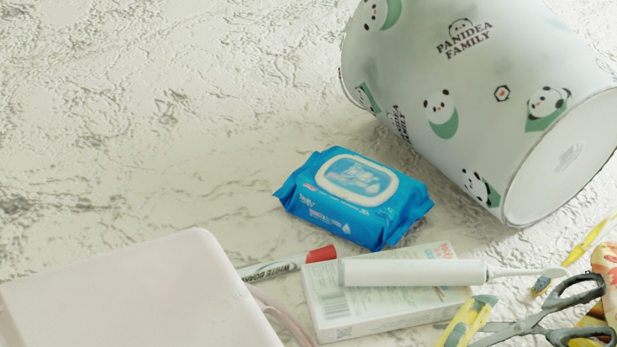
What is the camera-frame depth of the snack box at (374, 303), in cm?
75.7
